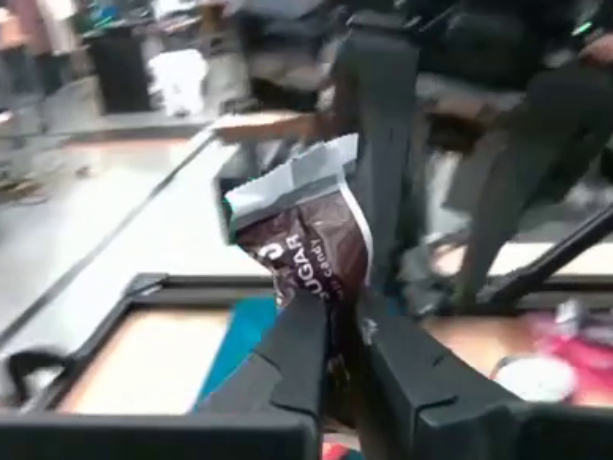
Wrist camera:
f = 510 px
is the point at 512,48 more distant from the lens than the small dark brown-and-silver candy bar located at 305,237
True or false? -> True
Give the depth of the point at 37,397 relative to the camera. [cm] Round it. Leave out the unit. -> 58
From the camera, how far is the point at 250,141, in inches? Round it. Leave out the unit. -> 69
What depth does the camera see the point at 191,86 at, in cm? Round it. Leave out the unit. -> 539
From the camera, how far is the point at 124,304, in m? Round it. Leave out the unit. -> 0.73
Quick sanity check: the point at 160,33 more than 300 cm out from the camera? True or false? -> True
